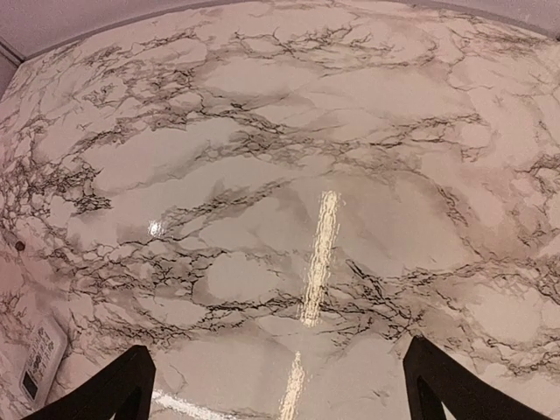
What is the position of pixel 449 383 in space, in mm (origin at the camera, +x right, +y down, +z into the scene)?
(49, 49, 64)

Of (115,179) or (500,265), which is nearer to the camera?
(500,265)

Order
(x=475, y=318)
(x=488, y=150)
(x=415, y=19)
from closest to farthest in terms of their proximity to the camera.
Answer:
1. (x=475, y=318)
2. (x=488, y=150)
3. (x=415, y=19)

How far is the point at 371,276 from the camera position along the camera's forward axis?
23.1 cm

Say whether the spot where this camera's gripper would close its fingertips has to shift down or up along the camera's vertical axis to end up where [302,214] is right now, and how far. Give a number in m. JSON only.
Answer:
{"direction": "up", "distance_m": 0.045}

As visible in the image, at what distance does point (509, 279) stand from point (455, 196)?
0.09 metres

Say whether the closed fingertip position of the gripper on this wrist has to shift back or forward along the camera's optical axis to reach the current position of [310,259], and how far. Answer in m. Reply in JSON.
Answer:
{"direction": "forward", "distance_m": 0.152}

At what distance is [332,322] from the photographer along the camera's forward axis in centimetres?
22.7

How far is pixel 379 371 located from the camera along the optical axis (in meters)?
0.21

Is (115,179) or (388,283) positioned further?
(115,179)

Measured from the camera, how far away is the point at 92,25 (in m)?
0.46

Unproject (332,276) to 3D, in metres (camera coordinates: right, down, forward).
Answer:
(0.049, 0.055, 0.238)

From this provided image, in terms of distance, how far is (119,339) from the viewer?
260 millimetres

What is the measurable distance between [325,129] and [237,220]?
11.8cm

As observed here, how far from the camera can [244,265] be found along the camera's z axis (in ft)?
0.84

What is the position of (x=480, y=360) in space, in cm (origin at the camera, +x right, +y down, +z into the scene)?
(17.4, 12.8, 18.9)

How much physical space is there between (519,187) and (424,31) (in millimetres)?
210

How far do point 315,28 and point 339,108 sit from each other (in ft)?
0.42

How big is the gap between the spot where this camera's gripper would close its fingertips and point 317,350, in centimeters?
14.8

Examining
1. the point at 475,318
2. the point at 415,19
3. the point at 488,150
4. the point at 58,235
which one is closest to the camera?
the point at 475,318

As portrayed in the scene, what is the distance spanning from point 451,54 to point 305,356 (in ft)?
1.14

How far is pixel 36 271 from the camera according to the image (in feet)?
1.02

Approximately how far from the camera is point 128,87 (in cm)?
36.1

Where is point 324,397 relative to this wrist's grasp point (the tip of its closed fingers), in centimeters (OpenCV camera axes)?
(3.9, 10.3, 11.6)

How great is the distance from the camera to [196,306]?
0.25 metres

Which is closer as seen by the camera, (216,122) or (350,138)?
(350,138)

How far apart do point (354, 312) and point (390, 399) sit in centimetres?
8.2
